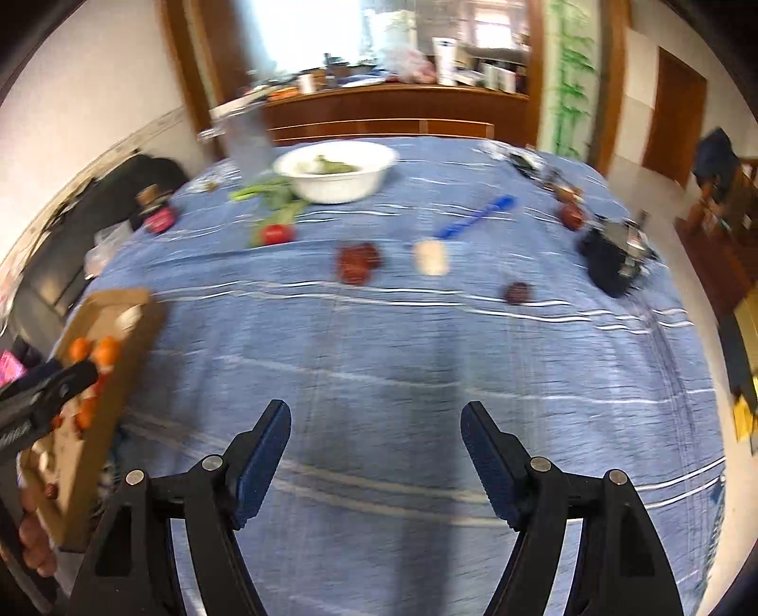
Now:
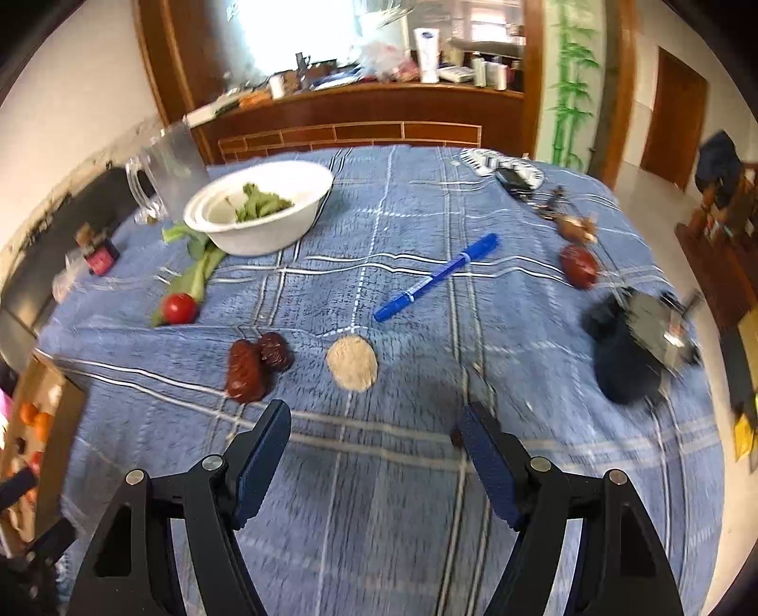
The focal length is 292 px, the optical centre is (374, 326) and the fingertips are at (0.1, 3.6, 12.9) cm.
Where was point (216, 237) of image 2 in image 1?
[303, 186]
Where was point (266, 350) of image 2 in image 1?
[366, 253]
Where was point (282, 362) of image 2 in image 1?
[382, 261]
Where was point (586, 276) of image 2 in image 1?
[576, 220]
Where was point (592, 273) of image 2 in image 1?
[580, 219]
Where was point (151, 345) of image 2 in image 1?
[244, 265]
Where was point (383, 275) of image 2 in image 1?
[437, 215]
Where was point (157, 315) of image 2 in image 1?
[253, 240]
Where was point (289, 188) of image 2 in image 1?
[355, 158]
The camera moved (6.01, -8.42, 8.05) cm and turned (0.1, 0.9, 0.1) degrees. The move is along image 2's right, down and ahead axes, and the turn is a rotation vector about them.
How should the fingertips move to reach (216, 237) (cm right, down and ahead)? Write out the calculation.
In image 1: (303, 186)
Lens distortion: too large to triangulate
Depth ≈ 23.2 cm
Right of the camera ≈ -14.7 cm
Down from the camera ≈ -8.3 cm
From the fingertips = (right, down, depth) - fingertips = (-14.7, -8.3, 23.2) - (0.1, 3.6, 12.9) = (-14.8, -11.9, 10.3) cm
Between the fingers? no
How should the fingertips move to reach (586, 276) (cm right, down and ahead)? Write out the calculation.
In image 1: (576, 220)
Lens distortion: too large to triangulate
Depth ≈ 18.9 cm
Right of the camera ≈ 17.3 cm
Down from the camera ≈ -4.2 cm
From the fingertips = (right, down, depth) - fingertips = (17.3, -4.2, 18.9) - (0.1, 3.6, 12.9) = (17.2, -7.8, 6.0) cm
Between the fingers? no
